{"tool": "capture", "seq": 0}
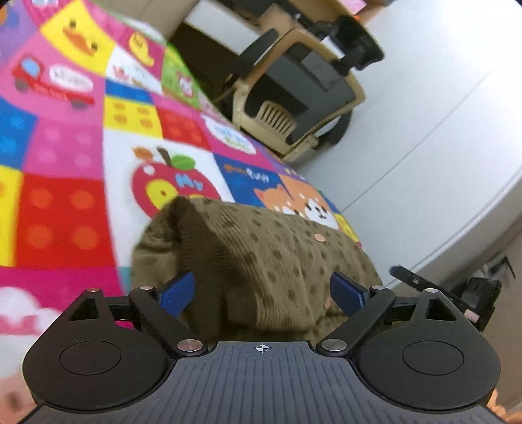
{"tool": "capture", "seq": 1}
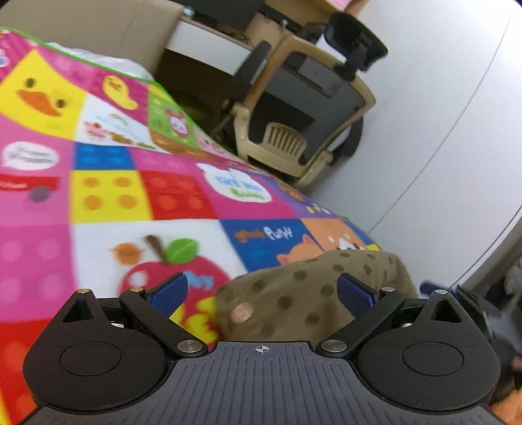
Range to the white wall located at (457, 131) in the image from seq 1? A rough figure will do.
60 centimeters
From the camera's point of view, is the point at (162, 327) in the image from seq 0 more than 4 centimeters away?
yes
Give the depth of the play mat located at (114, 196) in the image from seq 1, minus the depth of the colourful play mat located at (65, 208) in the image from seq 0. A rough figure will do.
9 centimeters
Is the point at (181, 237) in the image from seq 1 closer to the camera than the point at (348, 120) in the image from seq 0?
yes
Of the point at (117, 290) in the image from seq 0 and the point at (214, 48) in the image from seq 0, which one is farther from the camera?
the point at (214, 48) in the image from seq 0
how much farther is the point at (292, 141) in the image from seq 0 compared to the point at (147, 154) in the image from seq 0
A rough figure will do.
83 centimeters
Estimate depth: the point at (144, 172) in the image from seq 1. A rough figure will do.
31 centimeters
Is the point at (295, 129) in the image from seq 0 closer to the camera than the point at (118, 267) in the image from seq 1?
no
